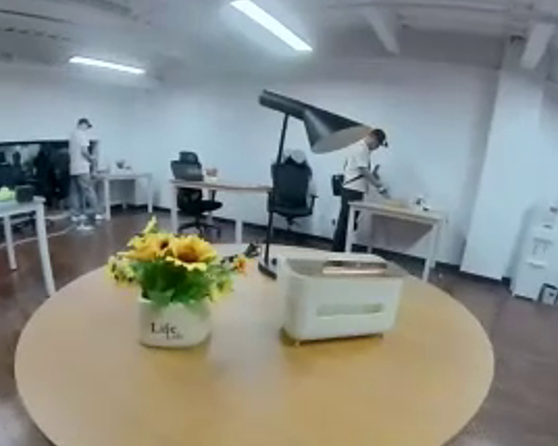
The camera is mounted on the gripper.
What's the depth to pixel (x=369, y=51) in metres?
4.03 metres
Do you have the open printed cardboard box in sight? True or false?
false
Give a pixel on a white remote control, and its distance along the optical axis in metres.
not in view
